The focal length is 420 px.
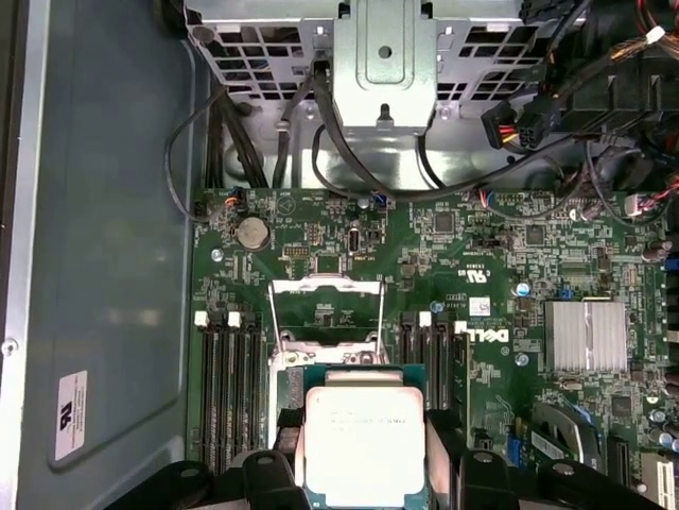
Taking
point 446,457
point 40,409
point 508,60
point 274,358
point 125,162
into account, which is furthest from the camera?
point 274,358

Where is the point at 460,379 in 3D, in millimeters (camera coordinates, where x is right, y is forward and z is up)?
(70, 241, -69)

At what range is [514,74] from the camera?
0.246 meters

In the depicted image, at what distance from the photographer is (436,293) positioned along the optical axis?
26.7 centimetres

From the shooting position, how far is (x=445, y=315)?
0.248m

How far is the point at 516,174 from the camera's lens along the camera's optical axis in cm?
28.2

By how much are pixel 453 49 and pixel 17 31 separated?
189 millimetres

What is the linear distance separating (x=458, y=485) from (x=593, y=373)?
0.207 metres

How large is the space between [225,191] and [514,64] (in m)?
0.190

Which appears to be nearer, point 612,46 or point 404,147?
point 612,46

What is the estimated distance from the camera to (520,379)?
0.261 m

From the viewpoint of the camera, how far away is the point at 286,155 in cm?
29.1

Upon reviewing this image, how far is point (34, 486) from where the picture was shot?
142mm

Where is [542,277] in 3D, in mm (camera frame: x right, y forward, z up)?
(129, 265, -11)

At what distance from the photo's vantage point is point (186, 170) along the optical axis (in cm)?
26.5

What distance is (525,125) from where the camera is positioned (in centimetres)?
18.5

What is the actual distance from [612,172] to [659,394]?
14.2 cm

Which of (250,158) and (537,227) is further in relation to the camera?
(250,158)

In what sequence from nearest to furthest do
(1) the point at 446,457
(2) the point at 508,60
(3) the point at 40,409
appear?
1. (1) the point at 446,457
2. (3) the point at 40,409
3. (2) the point at 508,60

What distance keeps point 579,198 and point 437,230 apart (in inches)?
3.64

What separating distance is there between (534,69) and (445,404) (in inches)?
7.51

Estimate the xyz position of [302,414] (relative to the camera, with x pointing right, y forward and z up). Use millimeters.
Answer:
(-13, 149, -55)
